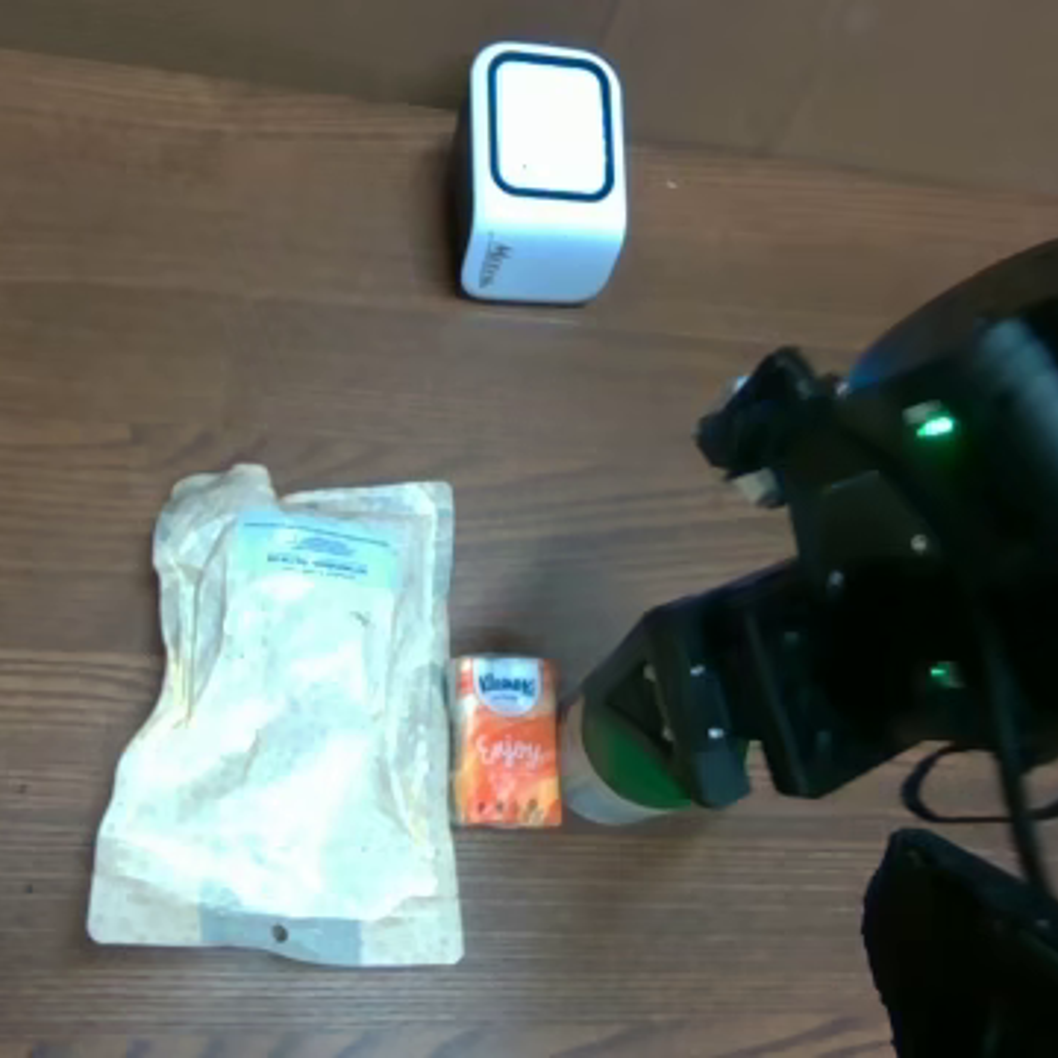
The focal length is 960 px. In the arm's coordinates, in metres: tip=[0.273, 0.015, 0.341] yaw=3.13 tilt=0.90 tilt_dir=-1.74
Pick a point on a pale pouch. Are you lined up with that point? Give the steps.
Pale pouch: pixel (274, 847)
Where the gripper would land, going straight down: (246, 940)
Offset right in the picture ≈ 0.010 m
Offset up in the picture ≈ 0.037 m
Picture right, in the arm's axes = (cos(yaw), sin(yaw)) = (cos(3.13), sin(3.13)) = (-1.000, 0.012)
Picture up, in the arm's axes = (-sin(yaw), cos(yaw)) = (-0.012, -1.000)
Move = offset right × picture right + offset up × picture up = 0.010 × (-1.000, 0.012) + 0.037 × (-0.012, -1.000) = (-0.010, -0.037) m
Target = tip + move = (0.273, 0.015) + (-0.010, -0.037) = (0.263, -0.022) m
Length of the move = √((-0.010)² + (-0.037)²) = 0.038 m
Lined up (within 0.02 m)? 0.038 ≥ 0.02, so no
